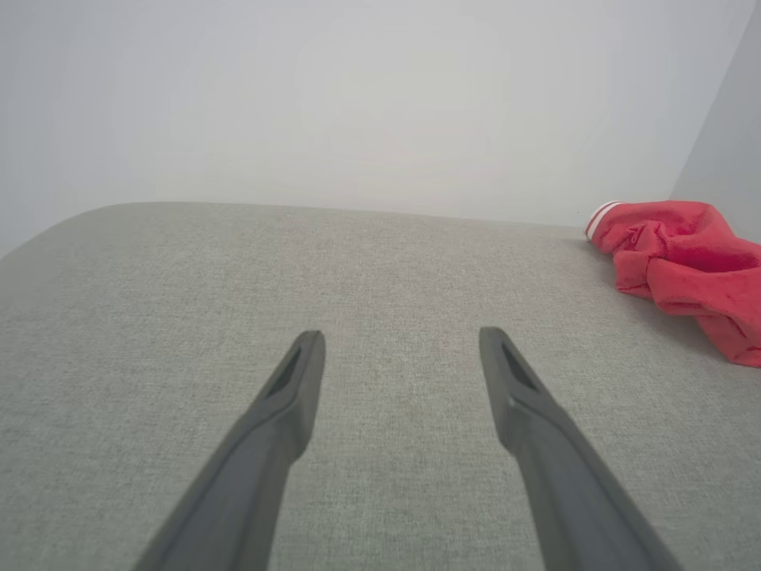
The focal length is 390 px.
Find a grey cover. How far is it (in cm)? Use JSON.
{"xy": [89, 362], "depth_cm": 24.3}
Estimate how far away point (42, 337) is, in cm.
25.9
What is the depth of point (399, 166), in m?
0.674
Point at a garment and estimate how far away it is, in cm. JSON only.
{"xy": [710, 274], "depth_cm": 27.8}
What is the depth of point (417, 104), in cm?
62.1
